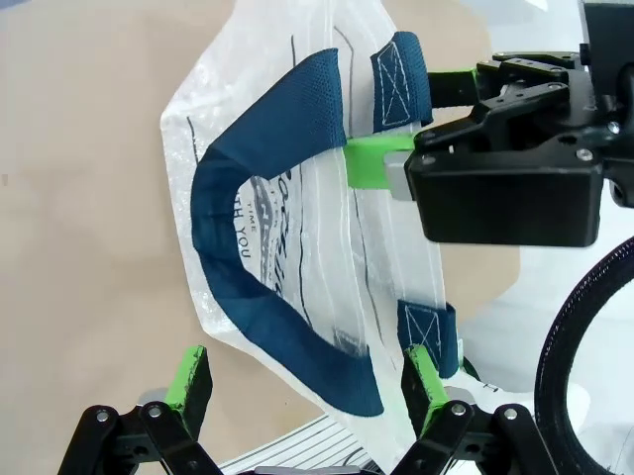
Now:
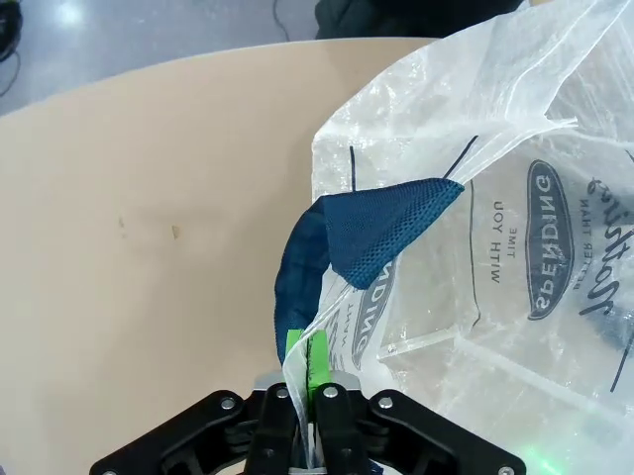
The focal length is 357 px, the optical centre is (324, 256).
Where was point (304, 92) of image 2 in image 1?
[125, 36]
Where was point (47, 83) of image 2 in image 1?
out of view
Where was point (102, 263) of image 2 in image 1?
out of view
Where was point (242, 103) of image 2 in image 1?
[64, 54]
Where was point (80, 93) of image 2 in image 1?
out of view
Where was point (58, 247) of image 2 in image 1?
out of view
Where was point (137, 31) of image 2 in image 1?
out of view
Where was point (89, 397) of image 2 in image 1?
out of view
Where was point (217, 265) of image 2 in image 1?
[40, 223]
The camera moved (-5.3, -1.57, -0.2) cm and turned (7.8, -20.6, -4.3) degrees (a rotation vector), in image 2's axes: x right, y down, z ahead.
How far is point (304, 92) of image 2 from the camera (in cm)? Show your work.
Same point in image 1: (125, 36)
Lens distortion: too large to triangulate
Depth by eye ≈ 37.1 cm
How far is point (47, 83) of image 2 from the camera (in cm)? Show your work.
Same point in image 1: out of view, so can't triangulate
Depth by eye ≈ 86.5 cm
